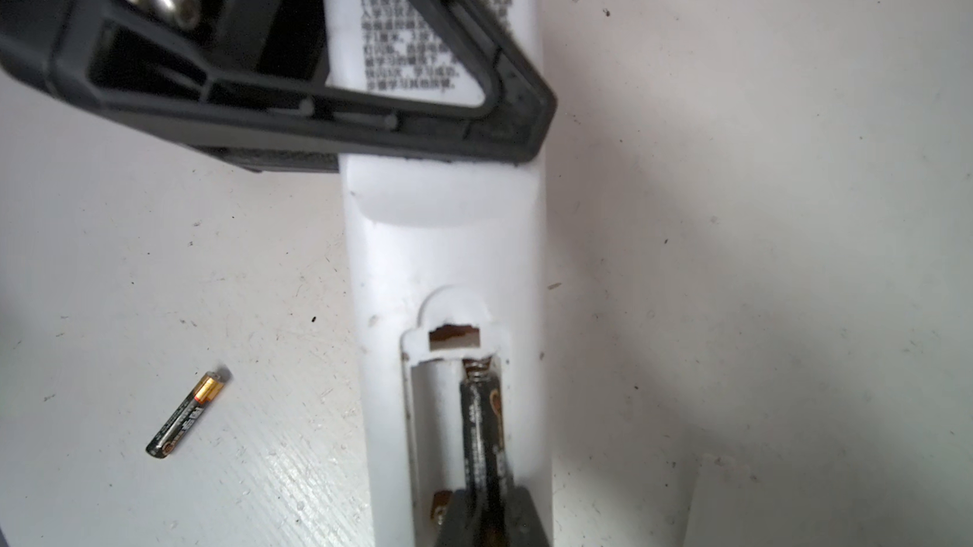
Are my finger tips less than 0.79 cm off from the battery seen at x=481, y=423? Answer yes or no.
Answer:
No
